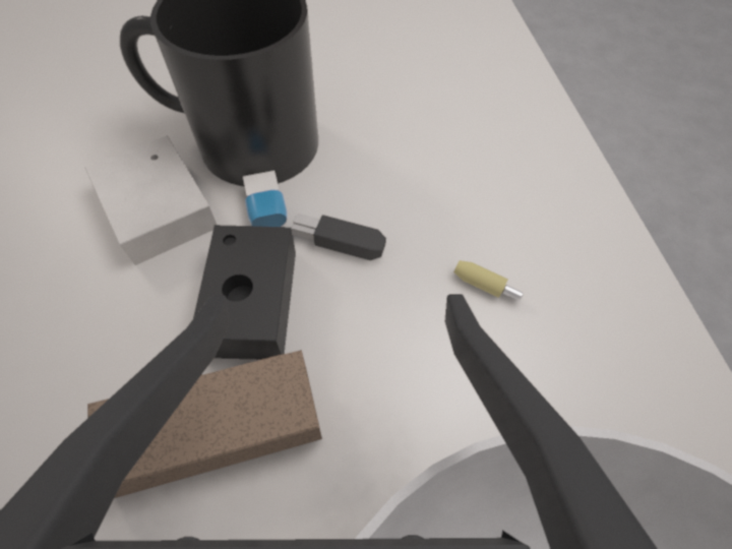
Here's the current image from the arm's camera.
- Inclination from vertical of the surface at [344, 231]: 90°
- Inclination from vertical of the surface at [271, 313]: 90°
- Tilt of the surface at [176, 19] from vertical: 0°
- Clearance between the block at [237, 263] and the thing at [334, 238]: 0.9cm
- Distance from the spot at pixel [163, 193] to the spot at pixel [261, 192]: 5.7cm
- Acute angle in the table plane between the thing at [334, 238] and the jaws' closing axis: 18°
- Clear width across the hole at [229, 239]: 0.7cm
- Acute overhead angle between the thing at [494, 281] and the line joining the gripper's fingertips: 30°
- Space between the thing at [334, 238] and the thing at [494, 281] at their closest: 4.3cm
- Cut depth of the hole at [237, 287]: 1.2cm
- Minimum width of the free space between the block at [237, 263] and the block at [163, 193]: 1.8cm
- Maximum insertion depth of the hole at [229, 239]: 0.3cm
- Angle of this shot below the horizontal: 60°
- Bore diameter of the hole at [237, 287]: 1.6cm
